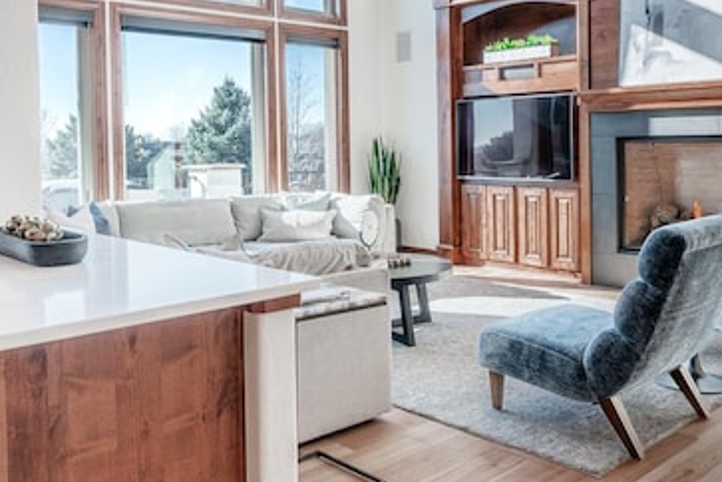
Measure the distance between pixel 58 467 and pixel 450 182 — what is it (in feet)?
19.3

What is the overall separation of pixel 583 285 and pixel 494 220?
3.67 feet

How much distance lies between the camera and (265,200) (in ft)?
20.5

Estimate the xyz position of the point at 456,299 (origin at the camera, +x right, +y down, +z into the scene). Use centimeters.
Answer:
(73, 44, 575)

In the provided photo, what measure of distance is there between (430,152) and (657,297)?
196 inches

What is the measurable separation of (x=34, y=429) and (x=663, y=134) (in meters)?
5.17

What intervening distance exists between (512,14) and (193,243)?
12.2ft

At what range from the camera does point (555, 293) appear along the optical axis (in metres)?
5.91

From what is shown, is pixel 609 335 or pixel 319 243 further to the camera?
pixel 319 243

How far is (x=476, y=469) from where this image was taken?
2860 mm

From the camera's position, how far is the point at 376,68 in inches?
308

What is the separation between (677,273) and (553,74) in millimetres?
4124

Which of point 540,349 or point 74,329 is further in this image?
point 540,349

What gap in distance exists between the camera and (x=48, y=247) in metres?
2.10

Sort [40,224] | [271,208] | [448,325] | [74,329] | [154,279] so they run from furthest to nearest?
1. [271,208]
2. [448,325]
3. [40,224]
4. [154,279]
5. [74,329]

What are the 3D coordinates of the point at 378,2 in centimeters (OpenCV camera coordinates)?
(19, -252, 778)

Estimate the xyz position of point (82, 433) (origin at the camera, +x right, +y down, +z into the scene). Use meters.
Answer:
(-0.59, 0.41, 1.64)

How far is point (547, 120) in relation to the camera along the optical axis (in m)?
6.41

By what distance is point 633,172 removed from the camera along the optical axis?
598 cm

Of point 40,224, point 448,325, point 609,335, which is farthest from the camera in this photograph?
point 448,325

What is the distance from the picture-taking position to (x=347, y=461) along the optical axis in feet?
9.72

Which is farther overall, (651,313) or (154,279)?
(651,313)

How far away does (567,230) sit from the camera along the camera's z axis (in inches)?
251
